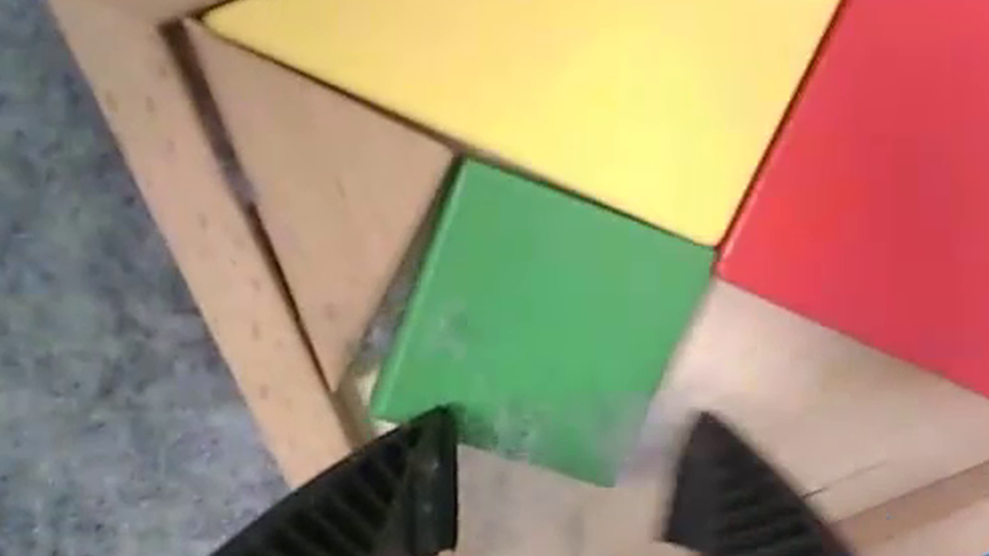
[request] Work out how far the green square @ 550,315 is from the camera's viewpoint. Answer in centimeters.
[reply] 12.1 cm or so.
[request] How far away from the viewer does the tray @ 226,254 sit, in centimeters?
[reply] Approximately 11.2 cm.
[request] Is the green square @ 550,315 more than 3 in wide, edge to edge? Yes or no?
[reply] no
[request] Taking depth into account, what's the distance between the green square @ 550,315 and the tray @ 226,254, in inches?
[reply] It's about 1.6 in.
